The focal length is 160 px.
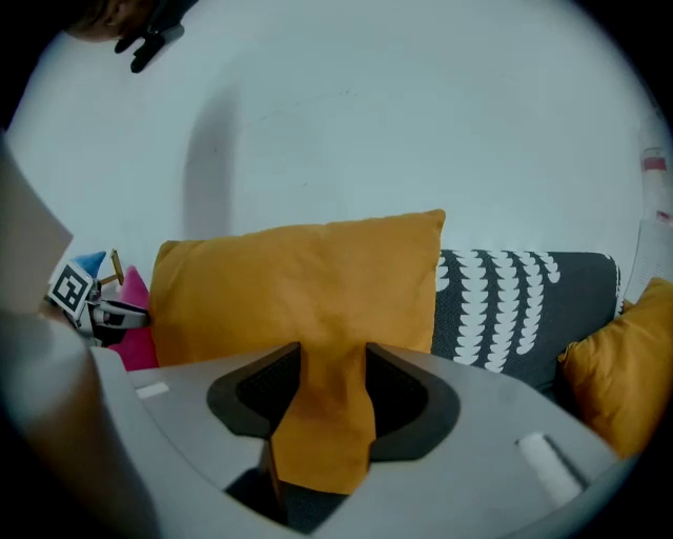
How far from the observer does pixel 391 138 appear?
207mm

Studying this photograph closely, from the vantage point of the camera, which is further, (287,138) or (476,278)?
(287,138)

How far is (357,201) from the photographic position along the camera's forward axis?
0.828ft

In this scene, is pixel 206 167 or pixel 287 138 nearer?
pixel 287 138

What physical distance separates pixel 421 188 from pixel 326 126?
191mm

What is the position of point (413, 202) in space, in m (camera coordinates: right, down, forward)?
(0.123, -0.102, 0.232)

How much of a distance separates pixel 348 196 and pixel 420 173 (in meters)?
0.12

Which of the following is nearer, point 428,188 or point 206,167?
point 428,188

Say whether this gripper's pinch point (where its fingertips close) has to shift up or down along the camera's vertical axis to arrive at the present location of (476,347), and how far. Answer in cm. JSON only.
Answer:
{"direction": "down", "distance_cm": 7.5}

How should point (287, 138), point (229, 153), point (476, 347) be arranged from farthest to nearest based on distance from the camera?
point (229, 153) > point (287, 138) > point (476, 347)

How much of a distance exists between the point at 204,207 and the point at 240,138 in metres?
0.20

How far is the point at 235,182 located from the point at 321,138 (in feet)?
0.69

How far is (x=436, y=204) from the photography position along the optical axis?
0.22 metres

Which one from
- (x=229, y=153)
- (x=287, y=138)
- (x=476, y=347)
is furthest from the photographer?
(x=229, y=153)

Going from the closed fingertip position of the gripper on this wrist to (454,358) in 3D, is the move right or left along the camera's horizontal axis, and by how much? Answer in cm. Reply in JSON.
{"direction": "right", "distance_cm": 18.9}

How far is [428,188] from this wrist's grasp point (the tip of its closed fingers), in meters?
0.26

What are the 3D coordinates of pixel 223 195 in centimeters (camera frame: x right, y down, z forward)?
(-26.6, -16.5, 30.6)

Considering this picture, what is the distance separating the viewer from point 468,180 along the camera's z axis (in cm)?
19.8

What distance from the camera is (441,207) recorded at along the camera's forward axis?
22.4 centimetres

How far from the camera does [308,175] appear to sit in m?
0.26

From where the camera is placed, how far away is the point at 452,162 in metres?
0.20

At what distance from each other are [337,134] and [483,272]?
1.043ft

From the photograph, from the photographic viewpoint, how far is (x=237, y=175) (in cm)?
28.3

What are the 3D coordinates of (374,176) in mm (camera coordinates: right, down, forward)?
(60, -145, 234)

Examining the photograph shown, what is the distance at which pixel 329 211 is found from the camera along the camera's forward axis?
10.52 inches

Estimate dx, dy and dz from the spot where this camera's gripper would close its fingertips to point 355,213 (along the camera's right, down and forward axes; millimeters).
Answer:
(38, -142, 152)

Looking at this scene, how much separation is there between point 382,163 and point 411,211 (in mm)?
90
